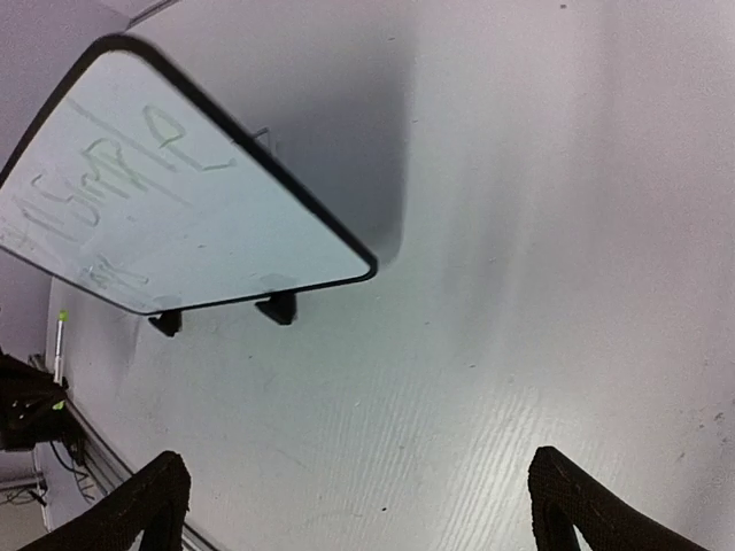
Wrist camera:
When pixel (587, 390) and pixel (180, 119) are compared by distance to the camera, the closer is pixel (180, 119).
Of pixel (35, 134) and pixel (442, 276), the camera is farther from pixel (442, 276).
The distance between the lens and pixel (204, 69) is 42 centimeters.
